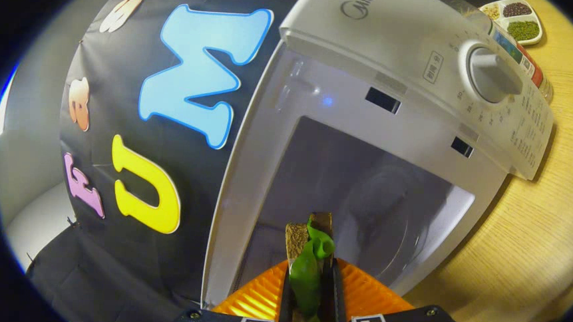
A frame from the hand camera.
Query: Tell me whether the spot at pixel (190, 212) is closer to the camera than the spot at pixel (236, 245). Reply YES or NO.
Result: NO
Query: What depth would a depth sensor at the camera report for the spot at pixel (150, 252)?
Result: 63.4cm
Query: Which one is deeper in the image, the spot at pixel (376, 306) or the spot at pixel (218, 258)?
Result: the spot at pixel (218, 258)
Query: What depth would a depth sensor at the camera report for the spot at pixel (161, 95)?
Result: 45.2cm
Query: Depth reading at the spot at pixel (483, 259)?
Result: 11.8cm
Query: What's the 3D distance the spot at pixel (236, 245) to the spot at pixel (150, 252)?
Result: 72.8cm
